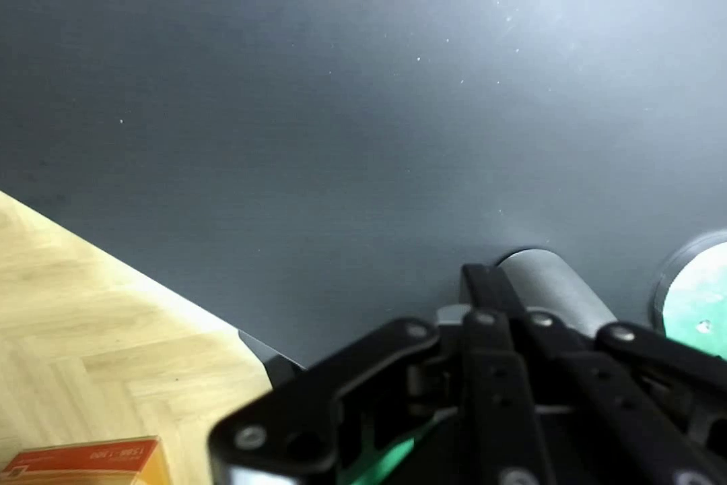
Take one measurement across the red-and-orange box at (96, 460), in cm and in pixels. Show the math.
True size: about 48.8 cm
Edge pixels: (11, 460), (165, 460)
Size in the image = 165 - 11 = 154 px
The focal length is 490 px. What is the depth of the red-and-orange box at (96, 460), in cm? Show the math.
Distance = focal length * true size / size in the image = 490 * 48.8 / 154 = 155.3 cm
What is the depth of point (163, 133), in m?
0.47
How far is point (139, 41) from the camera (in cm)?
43.9
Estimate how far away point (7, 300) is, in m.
1.32
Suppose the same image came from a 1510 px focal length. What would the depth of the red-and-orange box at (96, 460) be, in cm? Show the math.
Distance = focal length * true size / size in the image = 1510 * 48.8 / 154 = 478.5 cm
